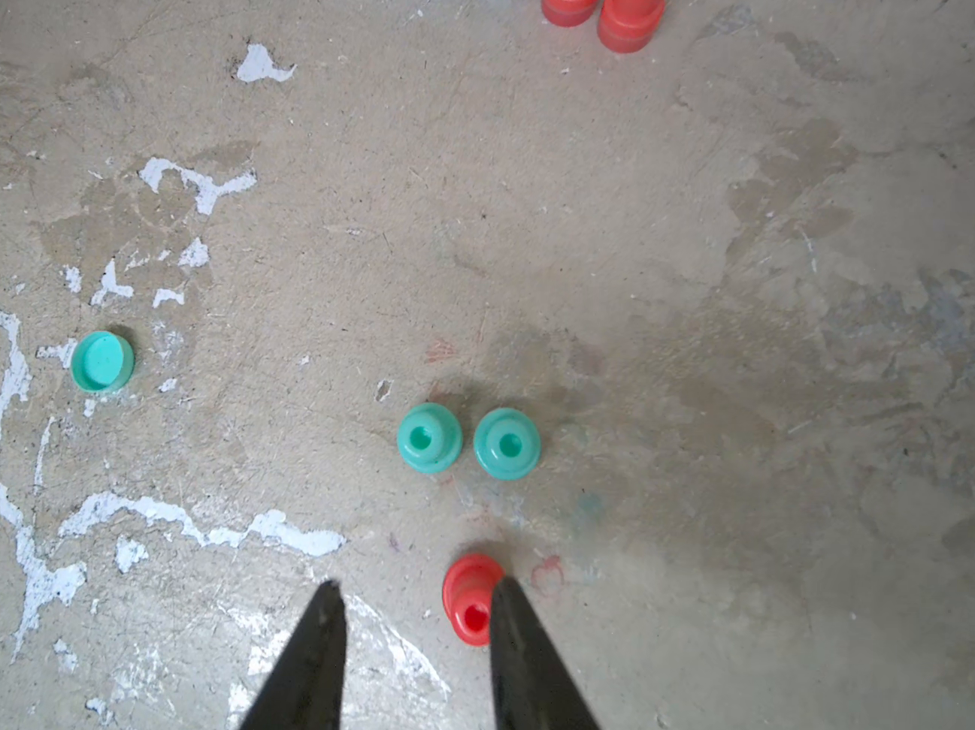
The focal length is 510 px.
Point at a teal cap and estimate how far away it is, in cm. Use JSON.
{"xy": [508, 441], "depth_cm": 18.2}
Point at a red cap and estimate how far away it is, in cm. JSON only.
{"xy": [634, 7], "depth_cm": 21.8}
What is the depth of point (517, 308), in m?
0.221
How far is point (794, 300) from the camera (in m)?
0.209
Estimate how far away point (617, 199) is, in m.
0.225
